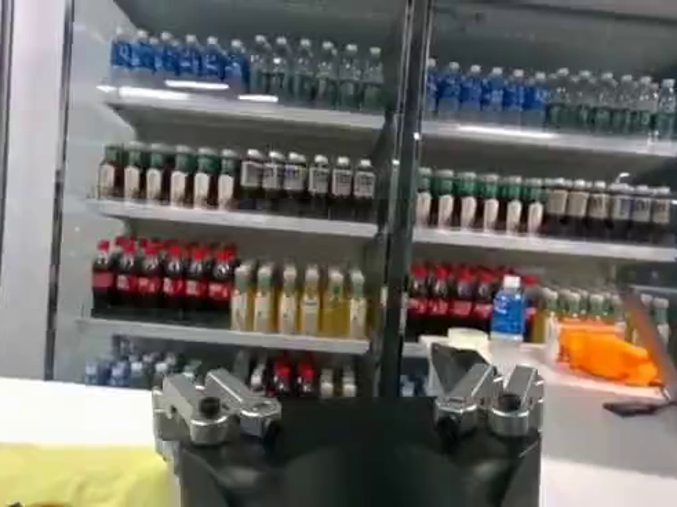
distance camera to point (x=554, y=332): 112 centimetres
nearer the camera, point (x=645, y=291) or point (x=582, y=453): point (x=582, y=453)
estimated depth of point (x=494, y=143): 149 centimetres
